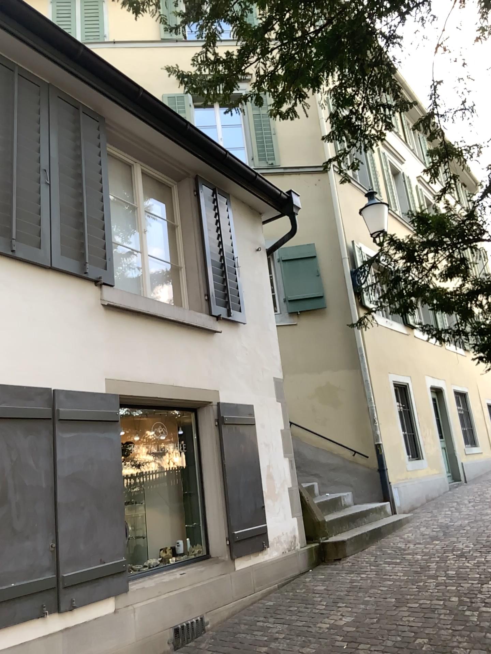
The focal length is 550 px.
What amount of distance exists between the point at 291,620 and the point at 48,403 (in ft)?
8.69

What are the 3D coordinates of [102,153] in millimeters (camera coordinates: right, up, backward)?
(-1285, 1534, -4895)

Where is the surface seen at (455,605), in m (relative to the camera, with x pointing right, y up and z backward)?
(1.67, -2.25, -4.41)

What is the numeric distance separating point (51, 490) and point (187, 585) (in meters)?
1.59

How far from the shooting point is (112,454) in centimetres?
412

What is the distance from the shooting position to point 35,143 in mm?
4238

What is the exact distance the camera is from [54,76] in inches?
175

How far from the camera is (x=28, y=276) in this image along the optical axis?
393 centimetres

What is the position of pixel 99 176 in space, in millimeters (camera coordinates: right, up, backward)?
(-1280, 1300, -4789)

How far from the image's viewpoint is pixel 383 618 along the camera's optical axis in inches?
169

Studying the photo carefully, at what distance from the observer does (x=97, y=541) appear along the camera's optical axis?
3.82m

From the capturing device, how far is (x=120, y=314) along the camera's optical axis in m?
4.63

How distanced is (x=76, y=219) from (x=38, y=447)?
72.9 inches

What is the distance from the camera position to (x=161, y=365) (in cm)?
495

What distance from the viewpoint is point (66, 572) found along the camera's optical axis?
3555 mm

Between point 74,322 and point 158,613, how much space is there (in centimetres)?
231
